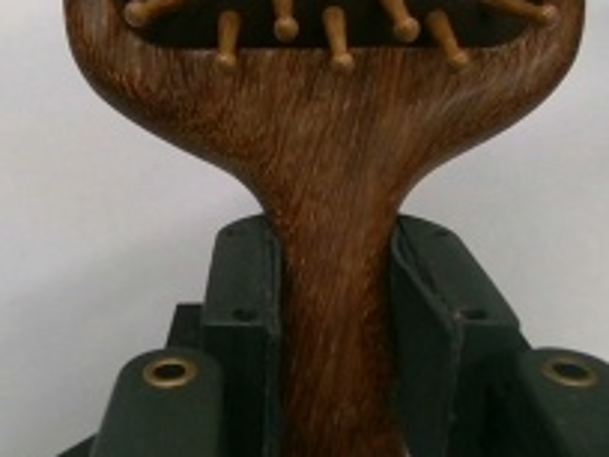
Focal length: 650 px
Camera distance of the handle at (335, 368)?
8.7 centimetres

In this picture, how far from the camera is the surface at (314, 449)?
8.5 centimetres

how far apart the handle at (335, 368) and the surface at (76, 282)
13.5 centimetres

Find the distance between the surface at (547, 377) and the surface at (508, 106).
3.9 centimetres

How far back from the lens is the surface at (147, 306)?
19.6 centimetres

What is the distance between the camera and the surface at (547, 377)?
6.9 centimetres

